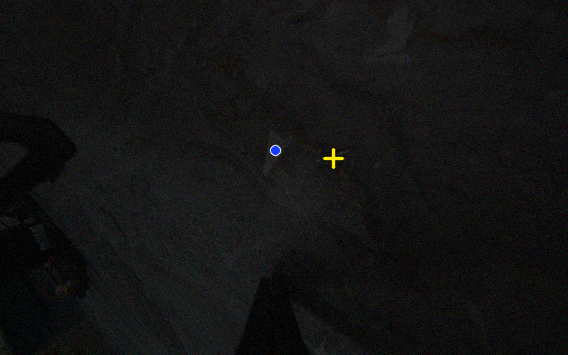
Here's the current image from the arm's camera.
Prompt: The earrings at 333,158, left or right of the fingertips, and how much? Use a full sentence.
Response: The sideways correction needed to align the end effector with the earrings at 333,158 is 0.021 metres right.

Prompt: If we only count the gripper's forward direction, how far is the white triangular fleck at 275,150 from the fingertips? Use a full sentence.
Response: Only counting the approach direction, the white triangular fleck at 275,150 is forward of the fingertip plane by 0.015 metres.

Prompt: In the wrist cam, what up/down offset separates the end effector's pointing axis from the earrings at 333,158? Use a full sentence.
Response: In the wrist camera image, the vertical offset of the earrings at 333,158 from the gripper's pointing line is 0.061 metres up.

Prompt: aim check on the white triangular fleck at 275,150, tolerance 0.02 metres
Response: No.

